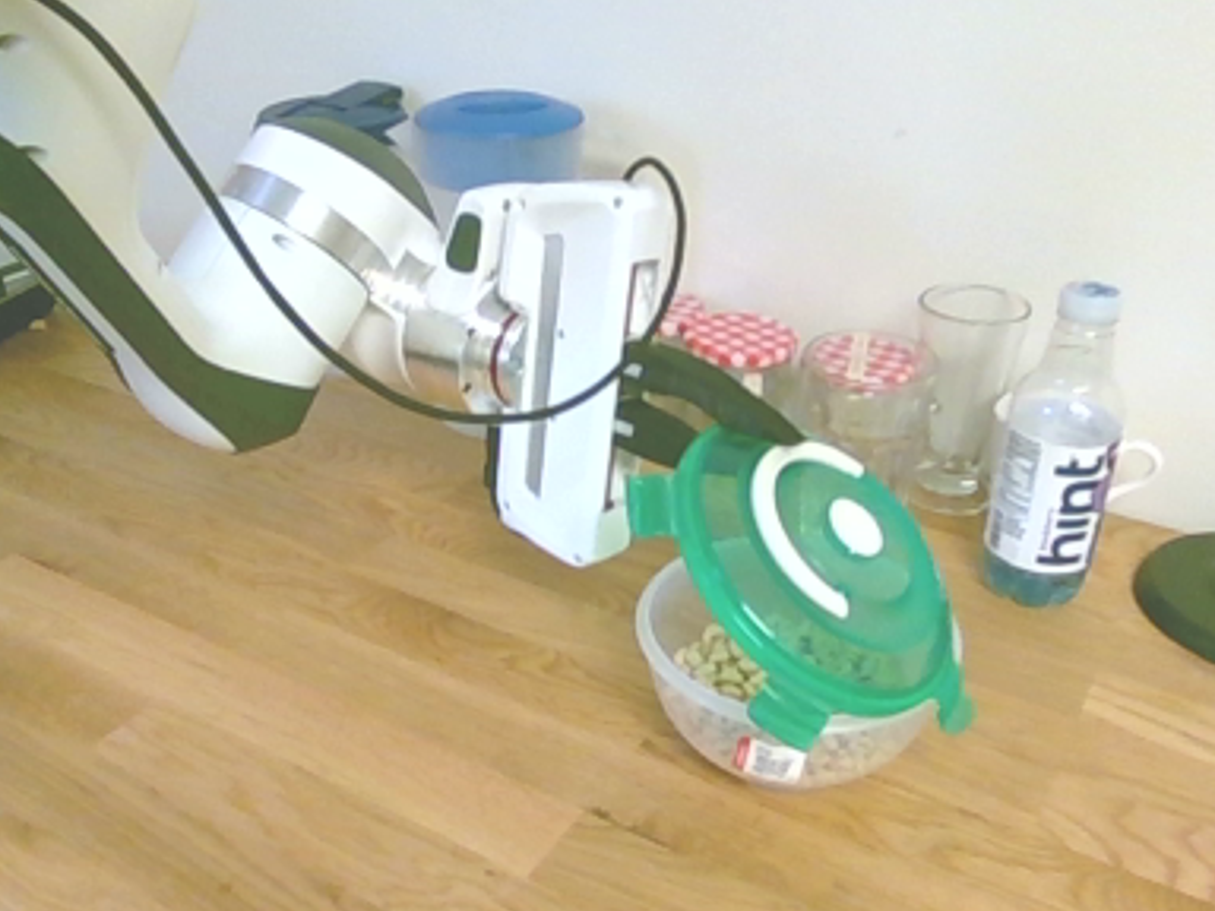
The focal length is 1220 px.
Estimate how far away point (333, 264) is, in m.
0.613
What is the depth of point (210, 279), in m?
0.596
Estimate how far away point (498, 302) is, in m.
0.641
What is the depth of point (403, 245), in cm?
65.3
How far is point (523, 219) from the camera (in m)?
0.611
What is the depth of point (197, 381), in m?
0.577
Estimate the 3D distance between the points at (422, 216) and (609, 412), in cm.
15.3
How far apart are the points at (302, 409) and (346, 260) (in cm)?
8.0
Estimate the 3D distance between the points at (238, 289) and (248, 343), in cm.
2.7
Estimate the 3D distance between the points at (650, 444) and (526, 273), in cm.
10.9
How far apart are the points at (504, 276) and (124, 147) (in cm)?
20.2
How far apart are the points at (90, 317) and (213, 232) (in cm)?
8.9
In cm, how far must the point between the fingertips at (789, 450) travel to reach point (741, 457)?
2.2
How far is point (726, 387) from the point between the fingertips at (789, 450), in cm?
4.5
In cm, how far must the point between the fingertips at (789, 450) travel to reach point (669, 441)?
6.3
